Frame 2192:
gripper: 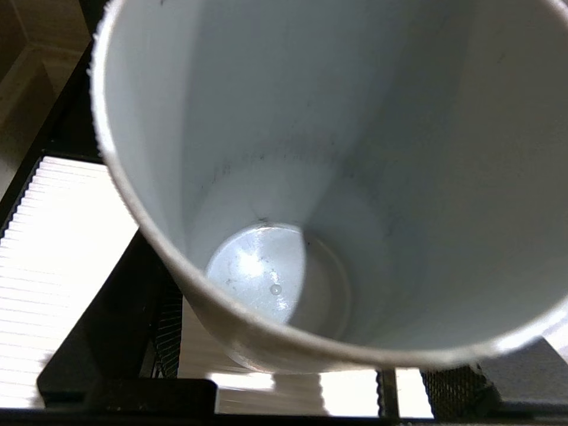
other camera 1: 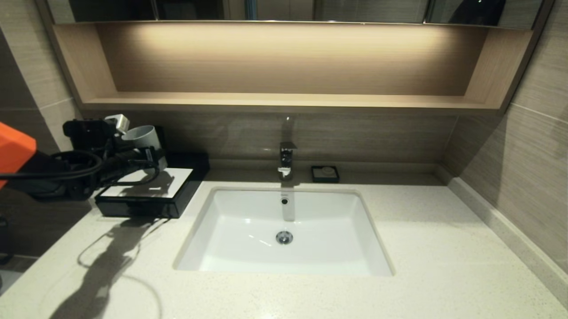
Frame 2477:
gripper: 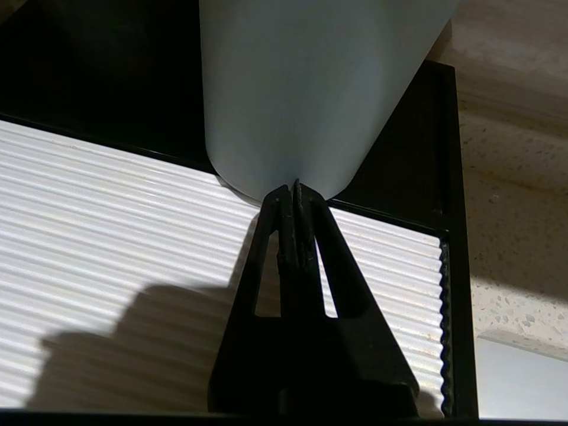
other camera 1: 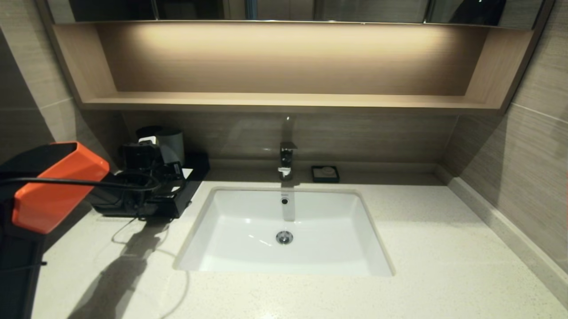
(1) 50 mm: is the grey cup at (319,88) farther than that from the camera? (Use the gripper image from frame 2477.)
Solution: yes
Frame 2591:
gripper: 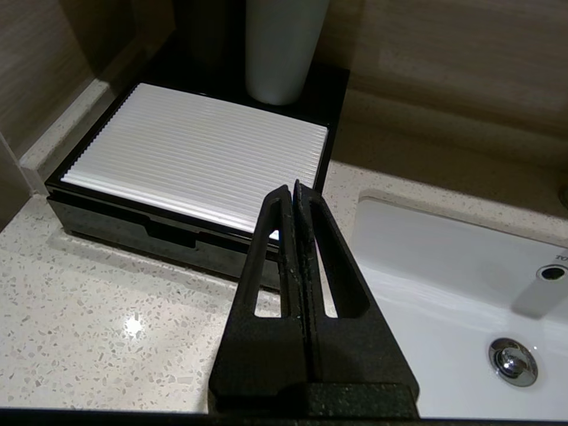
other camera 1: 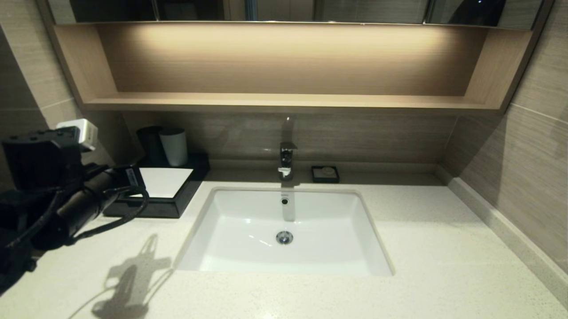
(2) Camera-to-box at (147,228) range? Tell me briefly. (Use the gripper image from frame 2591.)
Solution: Estimated at 296 mm.
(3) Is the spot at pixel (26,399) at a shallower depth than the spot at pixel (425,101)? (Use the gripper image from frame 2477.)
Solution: yes
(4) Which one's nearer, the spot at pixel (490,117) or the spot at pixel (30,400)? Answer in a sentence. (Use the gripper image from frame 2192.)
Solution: The spot at pixel (490,117) is in front.
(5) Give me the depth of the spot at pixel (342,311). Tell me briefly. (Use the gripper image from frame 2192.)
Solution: 137 mm.
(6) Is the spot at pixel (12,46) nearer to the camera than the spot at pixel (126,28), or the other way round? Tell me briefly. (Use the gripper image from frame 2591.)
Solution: Going with the spot at pixel (12,46).
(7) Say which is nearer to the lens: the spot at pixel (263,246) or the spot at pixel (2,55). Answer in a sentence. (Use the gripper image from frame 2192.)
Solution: The spot at pixel (263,246) is nearer the lens.
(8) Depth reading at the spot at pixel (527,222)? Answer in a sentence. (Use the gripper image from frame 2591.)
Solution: The spot at pixel (527,222) sits about 423 mm away.
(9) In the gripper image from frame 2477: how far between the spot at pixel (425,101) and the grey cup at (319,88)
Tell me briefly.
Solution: Roughly 113 mm in a straight line.
